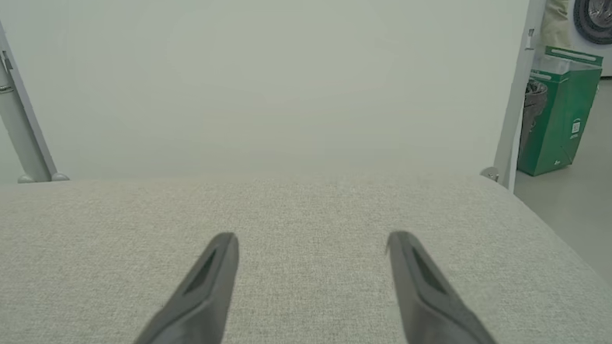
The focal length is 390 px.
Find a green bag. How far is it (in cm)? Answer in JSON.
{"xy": [567, 68], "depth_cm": 122.2}
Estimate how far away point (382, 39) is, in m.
0.651
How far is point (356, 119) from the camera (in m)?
0.724
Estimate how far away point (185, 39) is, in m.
0.664
